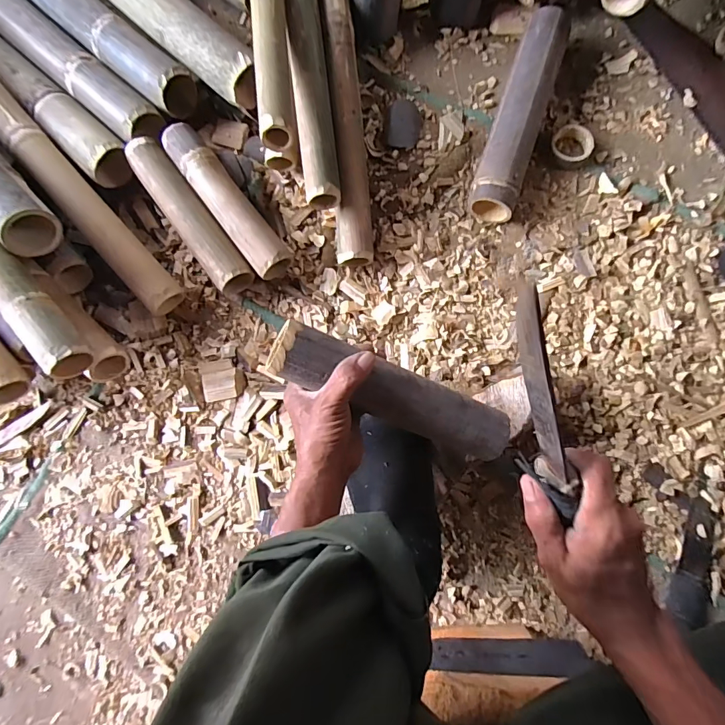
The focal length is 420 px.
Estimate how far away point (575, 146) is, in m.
0.560
